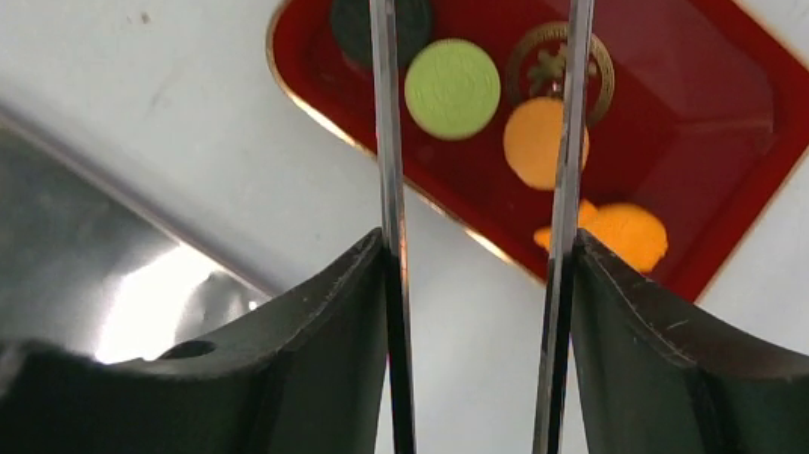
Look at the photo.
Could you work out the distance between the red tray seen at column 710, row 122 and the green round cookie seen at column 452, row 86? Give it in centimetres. 13.5
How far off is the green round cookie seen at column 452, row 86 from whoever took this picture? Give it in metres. 0.272
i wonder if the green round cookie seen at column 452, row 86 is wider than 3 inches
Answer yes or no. no
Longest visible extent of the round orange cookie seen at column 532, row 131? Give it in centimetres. 4.1
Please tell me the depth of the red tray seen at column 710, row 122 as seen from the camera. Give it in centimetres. 30.2
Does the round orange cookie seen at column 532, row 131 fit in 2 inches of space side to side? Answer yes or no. yes
